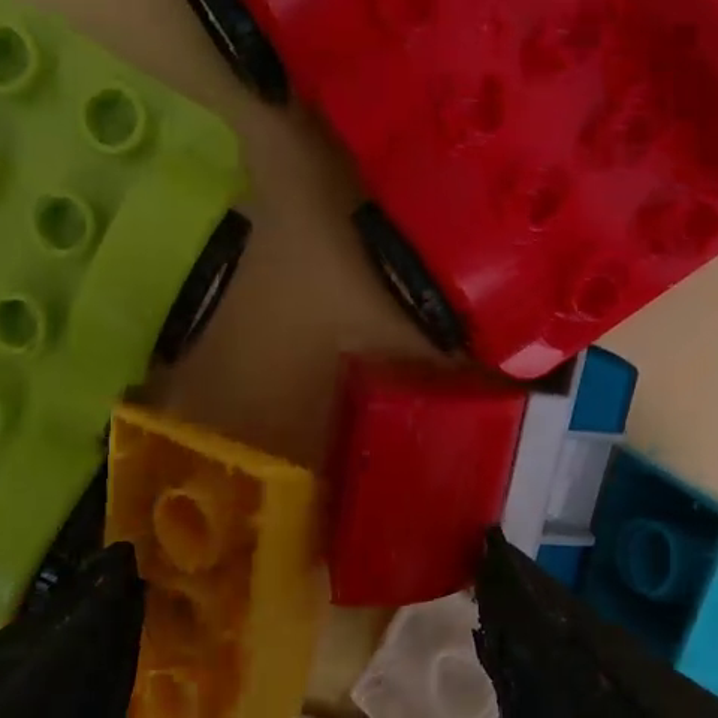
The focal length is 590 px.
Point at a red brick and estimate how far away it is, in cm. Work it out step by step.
Pixel: (425, 479)
Edge pixels: (391, 605), (441, 375)
Size in pixels = sqrt((441 - 391)**2 + (605 - 375)**2) = 235 px
True size ~ 3.7 cm
Distance from the camera = focal length * true size / size in pixels = 590 * 3.7 / 235 = 9.3 cm
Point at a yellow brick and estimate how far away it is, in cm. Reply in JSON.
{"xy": [189, 524], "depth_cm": 8.8}
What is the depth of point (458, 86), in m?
0.080
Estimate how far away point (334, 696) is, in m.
0.125
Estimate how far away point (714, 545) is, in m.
0.090
